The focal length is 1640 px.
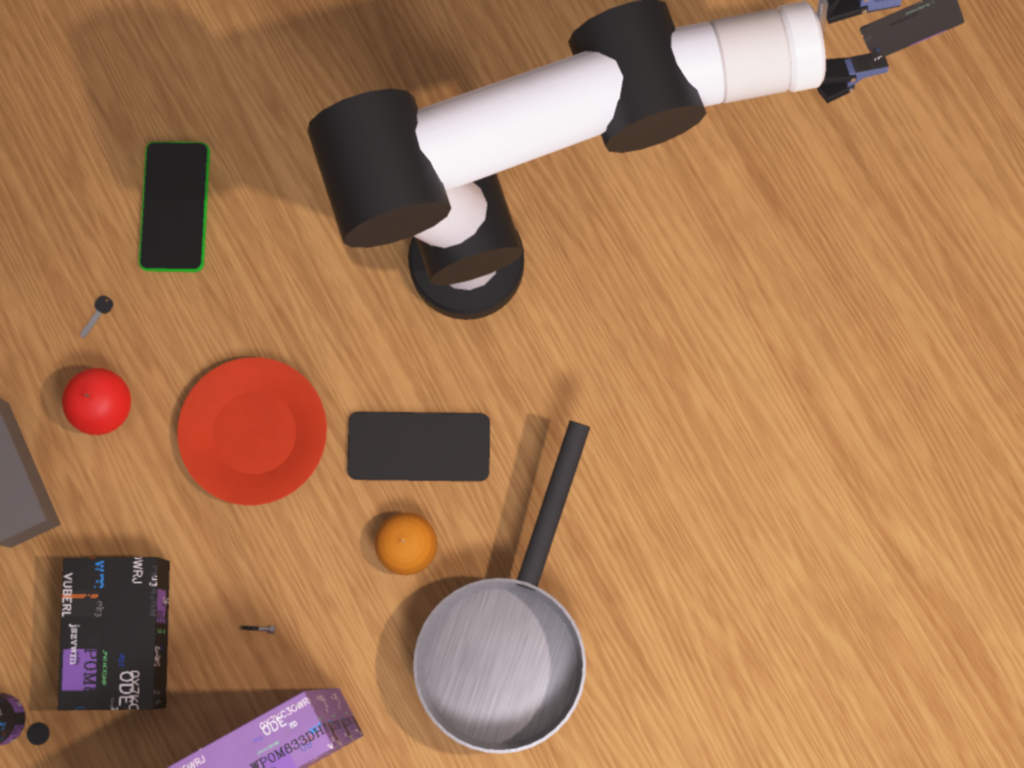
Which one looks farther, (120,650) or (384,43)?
(384,43)

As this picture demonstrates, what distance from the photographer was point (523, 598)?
171.4cm

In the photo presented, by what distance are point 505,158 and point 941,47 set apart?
670 mm

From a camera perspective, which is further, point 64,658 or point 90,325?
point 90,325

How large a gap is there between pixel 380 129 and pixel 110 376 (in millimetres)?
526

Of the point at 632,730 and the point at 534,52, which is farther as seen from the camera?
the point at 534,52

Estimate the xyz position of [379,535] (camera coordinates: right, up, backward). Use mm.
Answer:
(-136, -156, -1683)

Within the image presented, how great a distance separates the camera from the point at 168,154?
5.892 ft

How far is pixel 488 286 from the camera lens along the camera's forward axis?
174.0cm

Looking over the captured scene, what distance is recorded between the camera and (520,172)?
1.798 meters

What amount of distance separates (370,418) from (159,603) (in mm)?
290

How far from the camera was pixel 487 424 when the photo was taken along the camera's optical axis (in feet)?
5.713

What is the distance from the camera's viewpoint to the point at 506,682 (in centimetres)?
169.9

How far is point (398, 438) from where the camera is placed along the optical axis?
1740 millimetres

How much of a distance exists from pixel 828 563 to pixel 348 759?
540mm

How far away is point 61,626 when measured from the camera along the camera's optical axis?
165.6 cm

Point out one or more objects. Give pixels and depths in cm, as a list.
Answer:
- plate (252,431): 174.6 cm
- key (100,310): 177.1 cm

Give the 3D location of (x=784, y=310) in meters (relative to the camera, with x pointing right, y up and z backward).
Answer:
(0.294, 0.079, -1.769)
